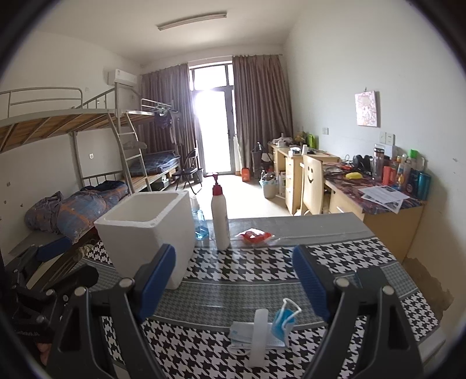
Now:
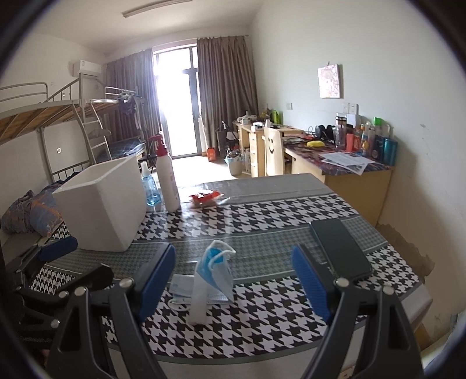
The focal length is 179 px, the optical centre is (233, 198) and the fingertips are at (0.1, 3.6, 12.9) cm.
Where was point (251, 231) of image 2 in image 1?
[303, 278]
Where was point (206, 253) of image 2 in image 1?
[280, 313]
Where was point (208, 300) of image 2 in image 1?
[266, 346]
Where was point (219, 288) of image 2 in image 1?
[284, 340]
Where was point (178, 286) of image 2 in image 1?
[237, 333]
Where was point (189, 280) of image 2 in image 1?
[248, 327]
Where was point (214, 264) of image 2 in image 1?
[286, 324]
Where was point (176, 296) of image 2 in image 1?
[235, 341]
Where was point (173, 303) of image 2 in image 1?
[231, 348]
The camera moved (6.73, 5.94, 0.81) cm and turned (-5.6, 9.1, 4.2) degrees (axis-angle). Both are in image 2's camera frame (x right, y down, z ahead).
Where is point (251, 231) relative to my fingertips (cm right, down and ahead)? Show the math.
In image 1: (303, 278)
Lens distortion: too large to triangulate
Depth ~ 36.0 cm
Right of the camera ~ 3.6 cm
Down from the camera ~ 6.8 cm
Offset = (right, down, depth) - fingertips = (3.6, 6.8, 36.0) - (0.1, 3.6, 12.9) = (3.5, 3.2, 23.1) cm
Would closing now pinch that exact spot? no
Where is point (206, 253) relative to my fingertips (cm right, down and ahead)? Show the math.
In image 1: (280, 313)
Lens distortion: too large to triangulate
Depth ~ 19.6 cm
Right of the camera ~ -3.1 cm
Down from the camera ~ 6.2 cm
Offset = (right, down, depth) - fingertips = (-3.1, 6.2, 19.6) - (0.1, 3.6, 12.9) = (-3.2, 2.6, 6.7) cm
Would closing now pinch that exact spot? no
